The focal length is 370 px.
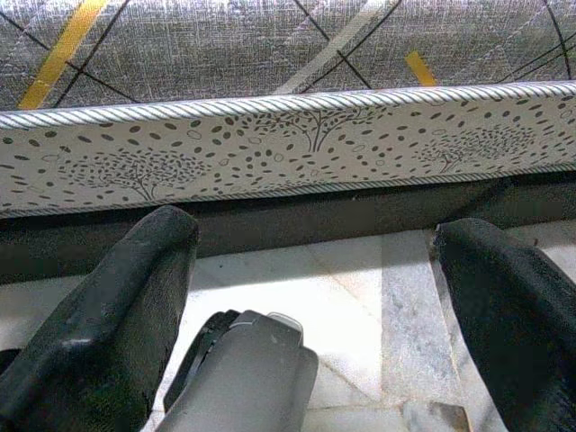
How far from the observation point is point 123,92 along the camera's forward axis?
8.36 inches

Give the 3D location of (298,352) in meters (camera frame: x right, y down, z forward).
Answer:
(0.006, 0.084, 0.223)

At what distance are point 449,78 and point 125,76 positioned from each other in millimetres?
205

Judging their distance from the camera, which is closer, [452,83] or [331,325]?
[452,83]

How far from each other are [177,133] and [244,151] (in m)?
0.053

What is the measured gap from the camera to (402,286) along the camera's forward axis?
584 millimetres

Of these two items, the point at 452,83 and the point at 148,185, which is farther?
the point at 148,185

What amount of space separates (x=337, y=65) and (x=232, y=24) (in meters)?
0.065

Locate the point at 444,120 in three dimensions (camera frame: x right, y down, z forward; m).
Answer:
(0.119, -0.072, 0.278)

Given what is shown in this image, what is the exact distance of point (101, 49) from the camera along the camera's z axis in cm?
19.3

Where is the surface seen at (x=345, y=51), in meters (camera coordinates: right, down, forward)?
(0.034, -0.096, 0.216)

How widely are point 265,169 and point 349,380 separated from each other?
0.364 m

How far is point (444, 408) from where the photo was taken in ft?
1.734

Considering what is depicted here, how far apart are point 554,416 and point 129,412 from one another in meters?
0.072

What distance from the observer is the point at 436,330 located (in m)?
0.564

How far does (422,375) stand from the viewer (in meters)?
0.538

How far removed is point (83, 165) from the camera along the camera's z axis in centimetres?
26.4

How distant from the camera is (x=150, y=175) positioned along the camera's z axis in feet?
0.959

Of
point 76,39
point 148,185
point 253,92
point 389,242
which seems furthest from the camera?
point 389,242

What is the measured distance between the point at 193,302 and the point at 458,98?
0.435 m

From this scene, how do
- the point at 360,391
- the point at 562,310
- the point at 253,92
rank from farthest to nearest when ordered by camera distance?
1. the point at 360,391
2. the point at 253,92
3. the point at 562,310

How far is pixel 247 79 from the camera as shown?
0.718ft

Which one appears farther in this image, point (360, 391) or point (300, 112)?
point (360, 391)
